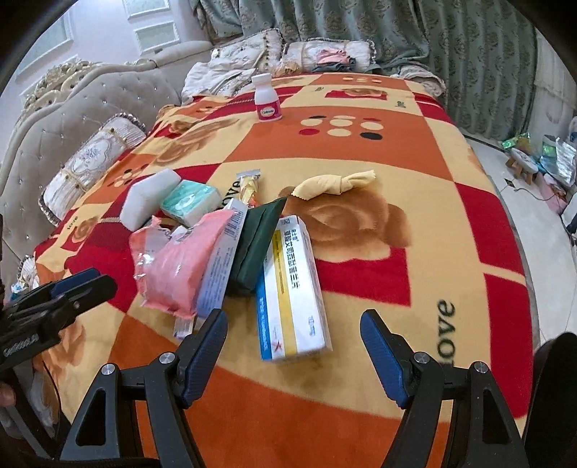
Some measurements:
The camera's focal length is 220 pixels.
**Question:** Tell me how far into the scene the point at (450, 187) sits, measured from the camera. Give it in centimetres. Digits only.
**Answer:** 21.3

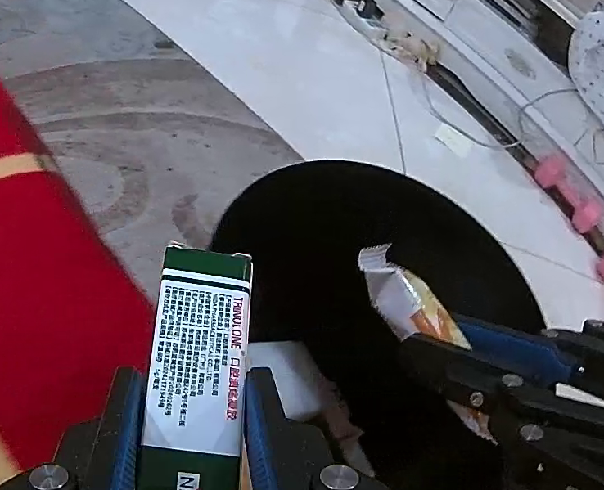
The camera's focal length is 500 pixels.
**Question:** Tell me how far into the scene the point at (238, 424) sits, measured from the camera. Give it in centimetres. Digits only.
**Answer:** 10.3

